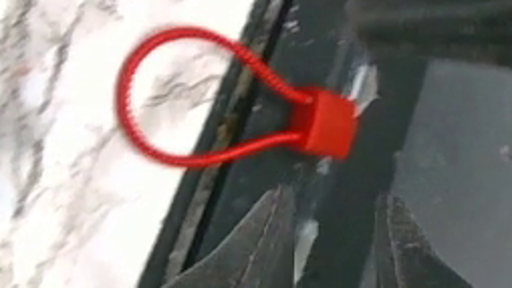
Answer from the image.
To grasp the red loop seal at x=321, y=127, the gripper must open about 5.5 centimetres.
The range from the camera to the red loop seal at x=321, y=127 is 41.0 centimetres.
